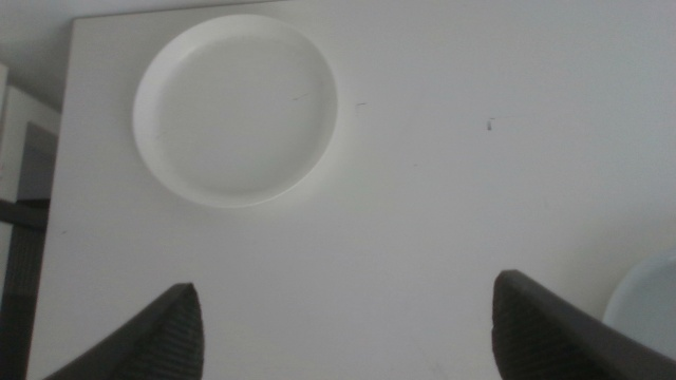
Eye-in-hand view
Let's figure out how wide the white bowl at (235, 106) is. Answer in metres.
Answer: 0.186 m
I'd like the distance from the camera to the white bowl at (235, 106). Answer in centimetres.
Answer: 44.5 cm
